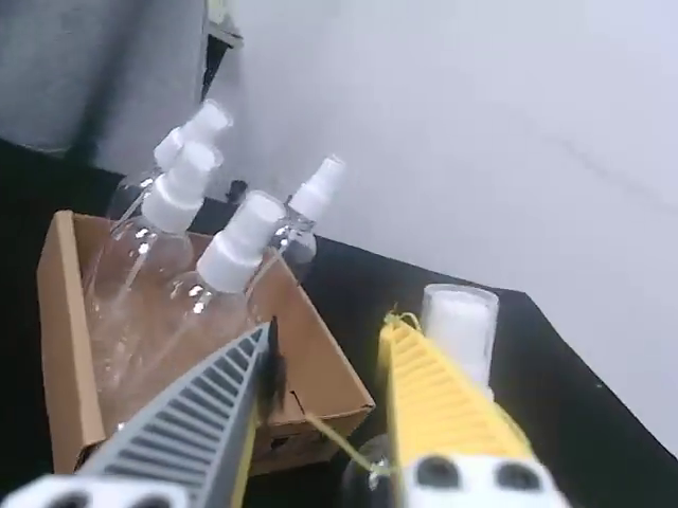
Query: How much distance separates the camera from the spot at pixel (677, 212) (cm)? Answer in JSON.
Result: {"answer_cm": 69.2}
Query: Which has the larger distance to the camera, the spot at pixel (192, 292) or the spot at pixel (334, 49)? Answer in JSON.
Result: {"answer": "spot at pixel (334, 49)"}
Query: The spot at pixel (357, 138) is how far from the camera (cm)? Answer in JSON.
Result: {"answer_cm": 120.2}
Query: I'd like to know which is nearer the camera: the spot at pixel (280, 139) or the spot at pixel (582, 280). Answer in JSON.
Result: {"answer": "spot at pixel (582, 280)"}
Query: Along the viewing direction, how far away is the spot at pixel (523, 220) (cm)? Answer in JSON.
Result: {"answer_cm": 87.3}
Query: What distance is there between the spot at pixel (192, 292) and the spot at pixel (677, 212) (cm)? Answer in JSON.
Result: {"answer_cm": 74.2}
